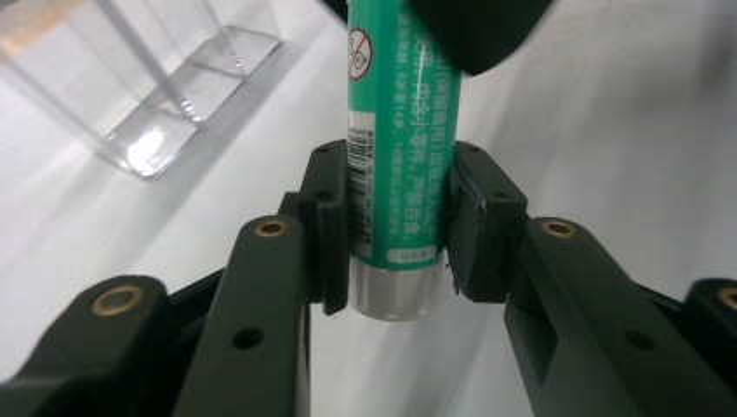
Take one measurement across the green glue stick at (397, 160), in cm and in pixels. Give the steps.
Actual span ≈ 2.6 cm
Opposite edges: (348, 160), (451, 160)
Apparent span = 451 − 348 = 103 px
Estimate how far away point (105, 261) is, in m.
0.182
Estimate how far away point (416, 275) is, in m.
0.101
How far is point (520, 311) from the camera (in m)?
0.078
